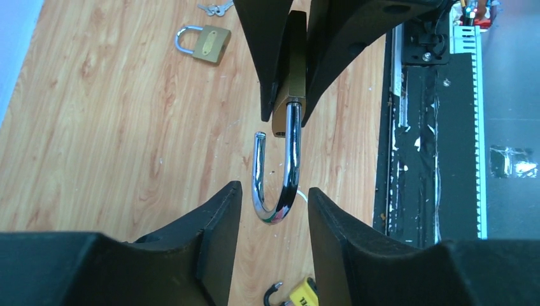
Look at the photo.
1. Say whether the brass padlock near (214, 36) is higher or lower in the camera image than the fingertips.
In the camera image, the brass padlock near (214, 36) appears higher than the fingertips.
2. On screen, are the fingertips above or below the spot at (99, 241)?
The fingertips appear above the spot at (99, 241) in the frame.
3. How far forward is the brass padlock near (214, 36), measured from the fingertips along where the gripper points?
0.389 m in the pointing direction.
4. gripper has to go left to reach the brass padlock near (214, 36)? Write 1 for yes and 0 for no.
1
